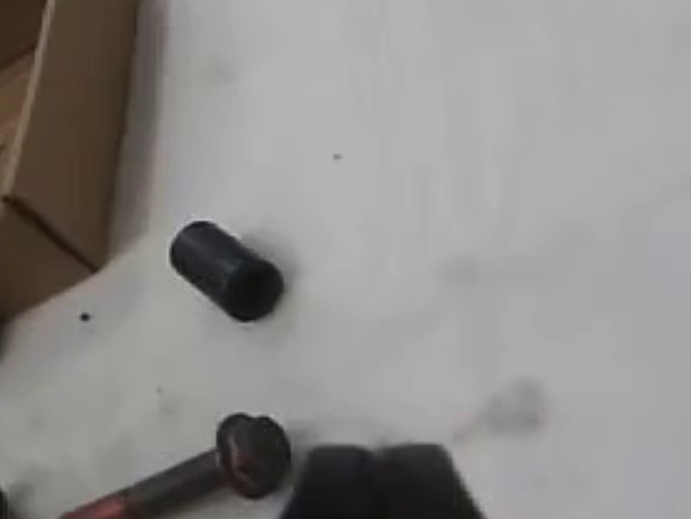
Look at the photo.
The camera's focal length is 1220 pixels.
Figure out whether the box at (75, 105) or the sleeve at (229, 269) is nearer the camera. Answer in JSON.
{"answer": "sleeve"}

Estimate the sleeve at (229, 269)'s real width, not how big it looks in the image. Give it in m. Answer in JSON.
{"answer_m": 0.017}

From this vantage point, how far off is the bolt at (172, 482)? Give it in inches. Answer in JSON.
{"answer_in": 11.7}

